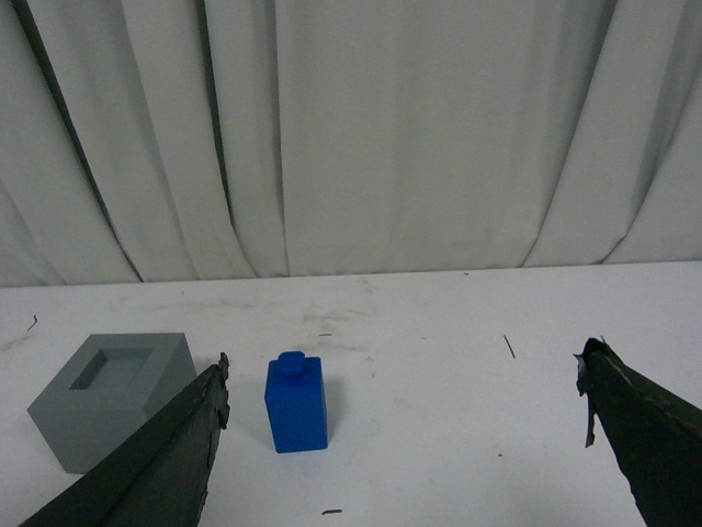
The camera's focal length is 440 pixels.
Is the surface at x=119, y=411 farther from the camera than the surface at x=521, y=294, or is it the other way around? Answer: the surface at x=521, y=294
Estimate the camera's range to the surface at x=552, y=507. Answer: 33.0 centimeters
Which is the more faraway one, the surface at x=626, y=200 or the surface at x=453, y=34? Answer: the surface at x=626, y=200
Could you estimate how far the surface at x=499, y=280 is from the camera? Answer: 60.7 centimeters
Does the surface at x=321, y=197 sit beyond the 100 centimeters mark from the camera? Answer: no
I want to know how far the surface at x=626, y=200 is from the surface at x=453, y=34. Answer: 31.4 centimeters
